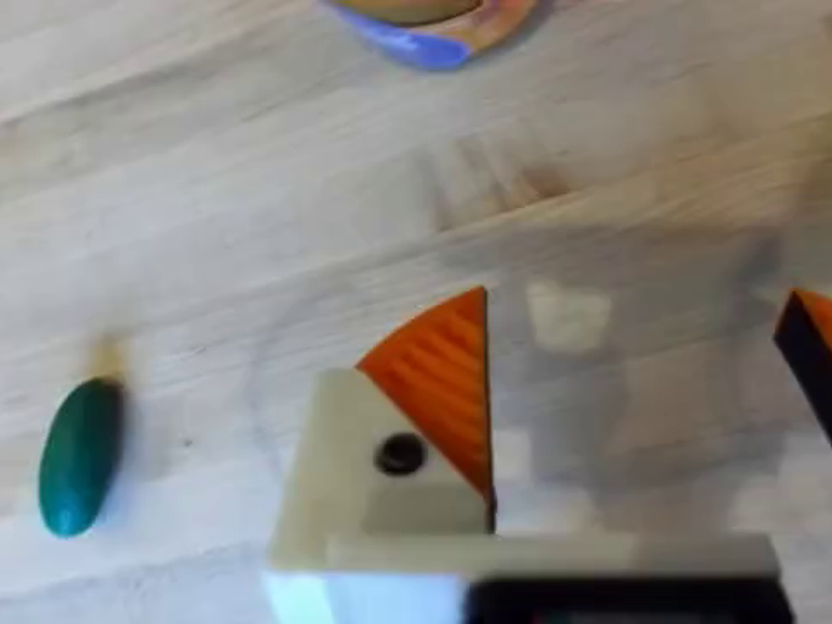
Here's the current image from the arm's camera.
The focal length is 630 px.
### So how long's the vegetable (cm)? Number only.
11.3

